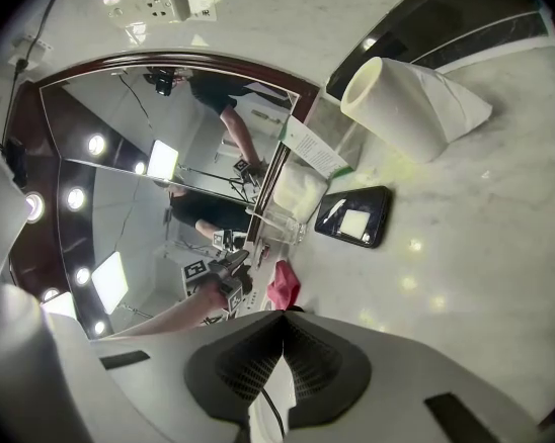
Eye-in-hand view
Query: Estimate the true distance between the point at (322, 308) and the point at (363, 315).
Result: Going straight from the point at (322, 308) to the point at (363, 315) covers 9.1 cm.
Query: Please tell me whether the point at (322, 308) or the point at (296, 173) is farther from the camera.
Result: Of the point at (322, 308) and the point at (296, 173), the one farther from the camera is the point at (296, 173).
Query: The point at (363, 315) — depth?
Result: Seen from the camera, the point at (363, 315) lies at a depth of 14.9 cm.
Query: How far back from the lens is the point at (252, 219)?
Result: The z-distance from the camera to the point at (252, 219) is 52.4 cm.
Query: closest to cam between the point at (179, 280) and the point at (317, 238)?
Result: Between the point at (179, 280) and the point at (317, 238), the one closer to the camera is the point at (317, 238).
Query: Let me know the depth of the point at (173, 301).
Result: In camera coordinates, the point at (173, 301) has a depth of 182.3 cm.
